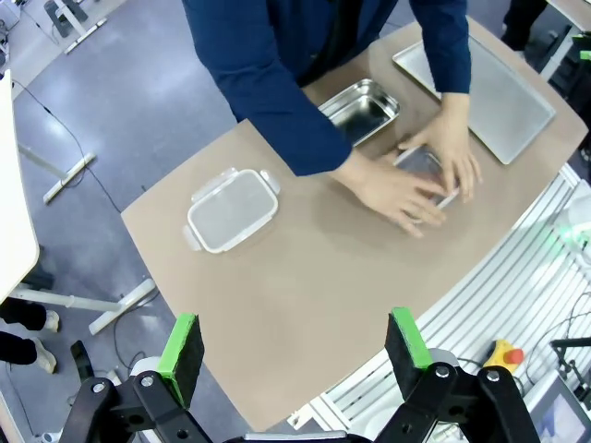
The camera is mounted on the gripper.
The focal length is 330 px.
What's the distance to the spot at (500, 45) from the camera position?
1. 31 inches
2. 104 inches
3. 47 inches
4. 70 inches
1

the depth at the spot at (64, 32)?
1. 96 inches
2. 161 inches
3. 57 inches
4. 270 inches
1

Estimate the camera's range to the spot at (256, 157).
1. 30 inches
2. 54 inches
1

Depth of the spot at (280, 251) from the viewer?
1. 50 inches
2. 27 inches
2

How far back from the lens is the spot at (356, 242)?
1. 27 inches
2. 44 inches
1

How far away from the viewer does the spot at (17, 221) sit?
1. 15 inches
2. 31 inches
2

